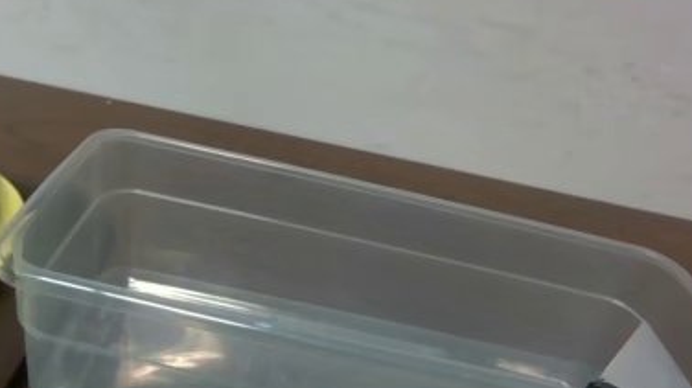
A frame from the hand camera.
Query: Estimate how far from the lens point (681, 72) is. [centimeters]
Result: It's 58.8 centimeters away.
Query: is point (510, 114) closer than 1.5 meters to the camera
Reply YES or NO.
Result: YES.
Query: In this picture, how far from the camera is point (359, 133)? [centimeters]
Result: 60.8 centimeters or so.
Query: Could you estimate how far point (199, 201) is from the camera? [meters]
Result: Approximately 0.316 meters.
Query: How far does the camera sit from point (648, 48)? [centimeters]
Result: Maybe 57.7 centimeters.
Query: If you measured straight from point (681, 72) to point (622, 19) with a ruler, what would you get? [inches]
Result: My estimate is 3.1 inches.
